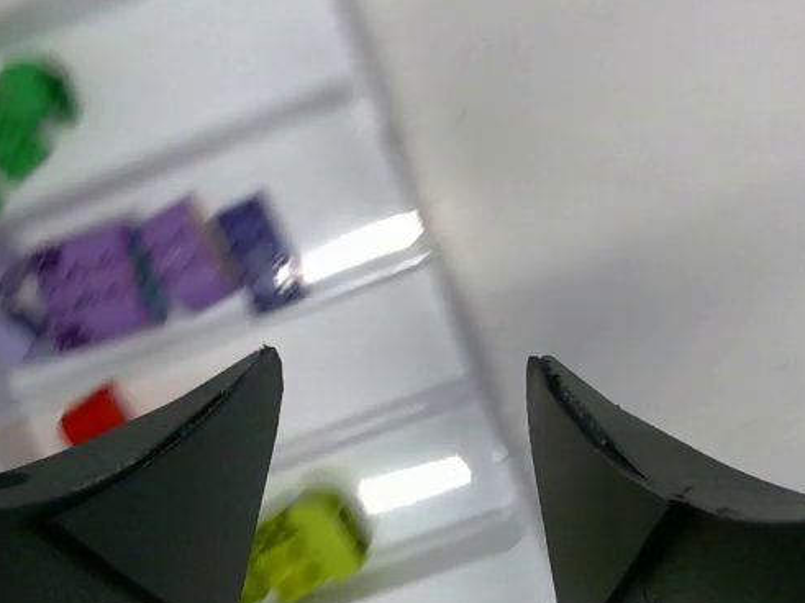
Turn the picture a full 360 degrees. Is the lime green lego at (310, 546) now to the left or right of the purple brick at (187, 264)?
right
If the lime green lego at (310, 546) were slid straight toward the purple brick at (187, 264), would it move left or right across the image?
left
